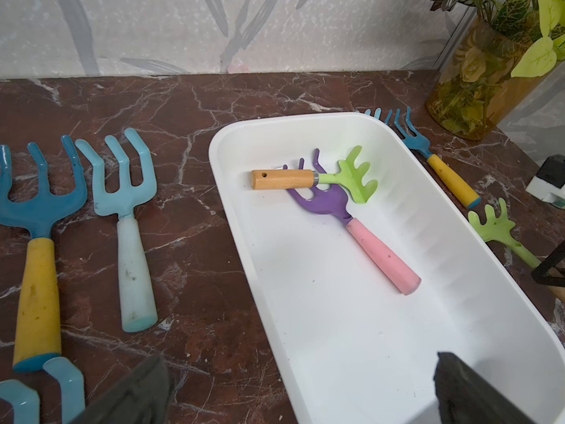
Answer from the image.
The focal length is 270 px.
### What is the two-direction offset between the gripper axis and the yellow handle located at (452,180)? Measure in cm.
24.7 cm to the right, 6.3 cm down

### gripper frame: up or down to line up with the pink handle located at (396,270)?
down

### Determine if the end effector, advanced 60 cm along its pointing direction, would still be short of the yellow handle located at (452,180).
no

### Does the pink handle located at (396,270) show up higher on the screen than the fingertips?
yes

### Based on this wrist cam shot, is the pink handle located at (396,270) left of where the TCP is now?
no

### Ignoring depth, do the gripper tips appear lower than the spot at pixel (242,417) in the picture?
no

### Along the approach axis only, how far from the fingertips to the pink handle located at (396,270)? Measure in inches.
7.1 in

